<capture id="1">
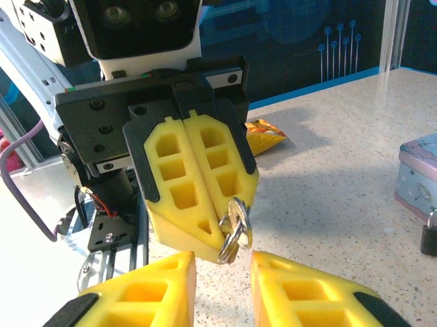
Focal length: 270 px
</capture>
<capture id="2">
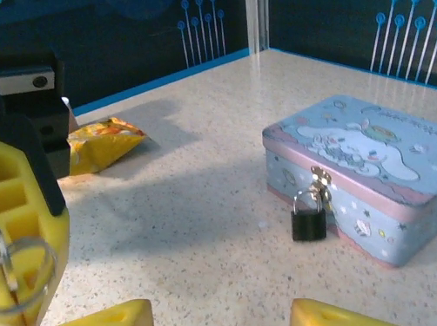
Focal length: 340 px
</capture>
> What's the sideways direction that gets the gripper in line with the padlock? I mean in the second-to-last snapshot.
right
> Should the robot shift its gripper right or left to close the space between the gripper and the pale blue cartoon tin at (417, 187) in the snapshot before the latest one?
right
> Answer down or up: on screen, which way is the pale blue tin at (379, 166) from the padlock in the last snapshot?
up
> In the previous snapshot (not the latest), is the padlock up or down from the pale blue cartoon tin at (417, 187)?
down
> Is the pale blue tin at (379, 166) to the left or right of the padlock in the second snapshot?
right
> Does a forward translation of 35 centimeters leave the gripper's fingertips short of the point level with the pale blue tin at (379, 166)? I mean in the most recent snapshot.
no
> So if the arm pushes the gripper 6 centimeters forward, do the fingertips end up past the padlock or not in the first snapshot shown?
no
